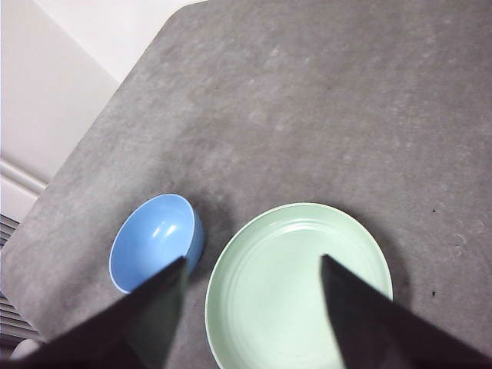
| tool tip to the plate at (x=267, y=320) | 10.5 inches |
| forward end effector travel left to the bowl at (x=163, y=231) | 13.5 inches |
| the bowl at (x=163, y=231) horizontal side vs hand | left |
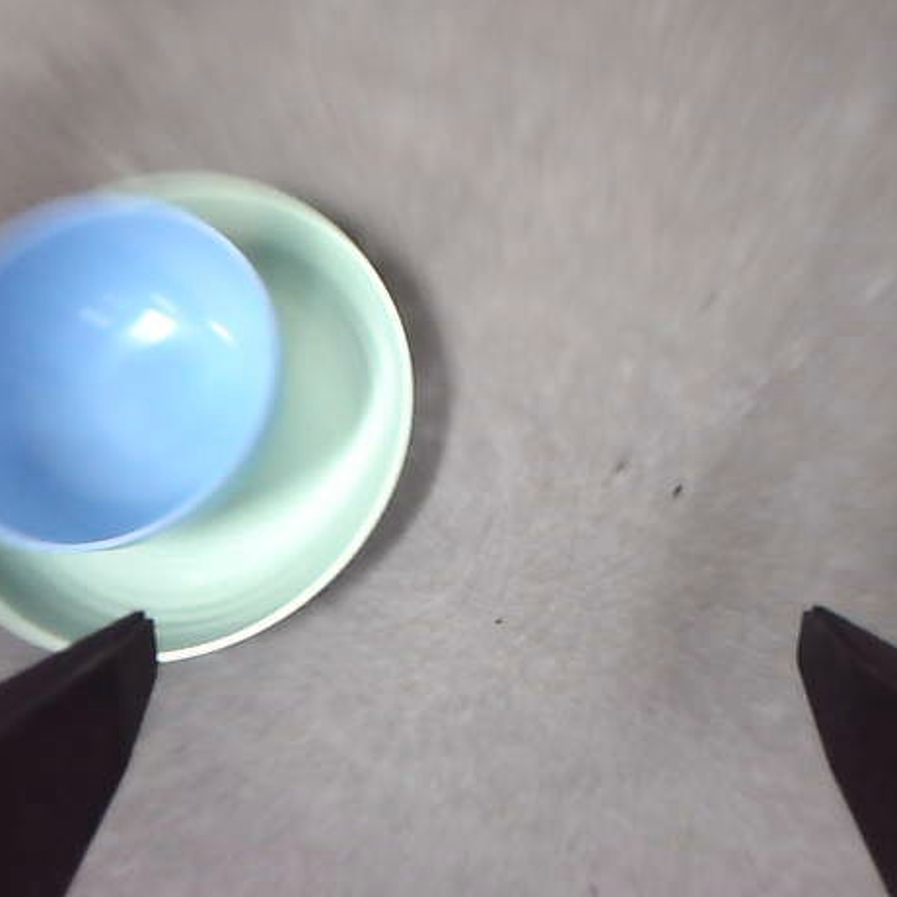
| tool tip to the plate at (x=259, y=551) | 9.6 inches |
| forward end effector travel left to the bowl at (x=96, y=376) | 9.6 inches |
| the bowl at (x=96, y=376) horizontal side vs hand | left |
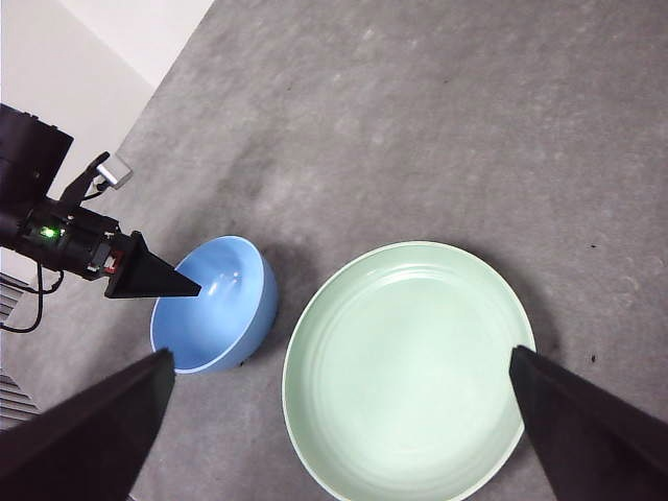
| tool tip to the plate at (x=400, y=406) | 9.7 inches |
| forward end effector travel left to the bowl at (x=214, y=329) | 12.3 inches |
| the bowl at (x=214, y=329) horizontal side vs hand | left |
